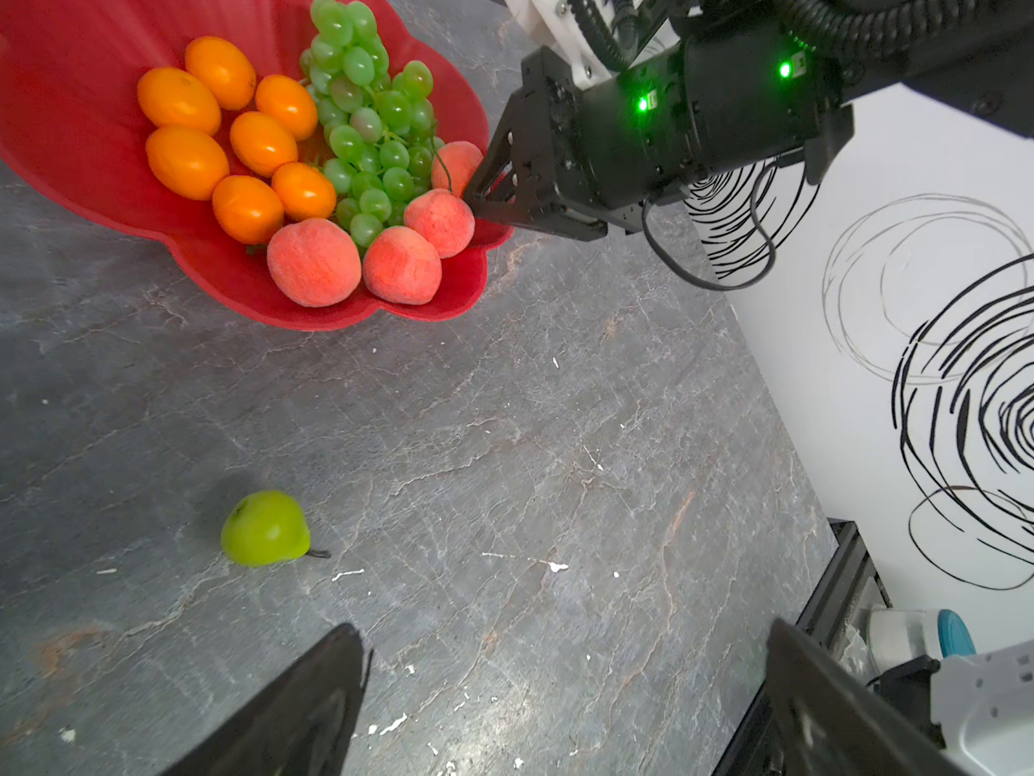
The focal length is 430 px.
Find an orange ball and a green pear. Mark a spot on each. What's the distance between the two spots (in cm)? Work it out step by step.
Orange ball: at (262, 143), depth ~ 24.6 cm
Green pear: at (266, 535), depth ~ 19.1 cm
Difference in the image plane ~ 19.4 cm
Depth difference = 24.6 - 19.1 = 5.5 cm
Distance = sqrt(difference in the image plane**2 + depth difference**2) = sqrt(19.4**2 + 5.5**2) = 20.2 cm
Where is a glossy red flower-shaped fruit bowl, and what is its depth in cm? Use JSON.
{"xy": [64, 125], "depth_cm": 18.7}
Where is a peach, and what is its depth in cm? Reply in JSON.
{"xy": [314, 254], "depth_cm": 21.5}
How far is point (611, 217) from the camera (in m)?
0.247
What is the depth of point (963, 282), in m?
0.471
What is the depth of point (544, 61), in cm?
20.1
